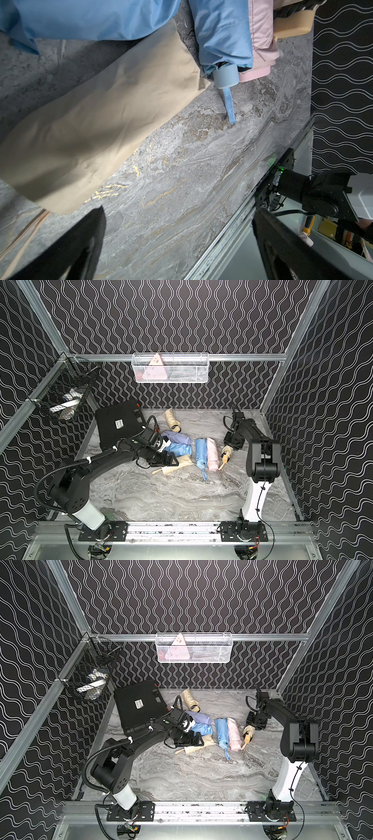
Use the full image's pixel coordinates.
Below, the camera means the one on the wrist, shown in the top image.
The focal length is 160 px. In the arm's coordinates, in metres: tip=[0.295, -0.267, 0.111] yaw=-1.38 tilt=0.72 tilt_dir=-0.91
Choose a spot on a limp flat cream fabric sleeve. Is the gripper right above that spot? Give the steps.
Limp flat cream fabric sleeve: at (102, 129)
Spot straight below the gripper: (122, 164)
Offset right in the image ≈ -0.025 m
Offset up in the image ≈ 0.044 m
Image right, in the arm's axes = (cos(yaw), sin(yaw)) = (cos(-1.38), sin(-1.38)) = (0.190, -0.982)
Image up, in the arm's axes = (-sin(yaw), cos(yaw)) = (0.982, 0.190)
Move = offset right × image right + offset up × image up = -0.025 × (0.190, -0.982) + 0.044 × (0.982, 0.190) = (0.038, 0.033) m
Target = tip + move = (0.295, -0.267) + (0.038, 0.033) = (0.333, -0.234) m
Length of the move = √(0.038² + 0.033²) = 0.050 m
Lined up (within 0.02 m)? 0.050 ≥ 0.02, so no
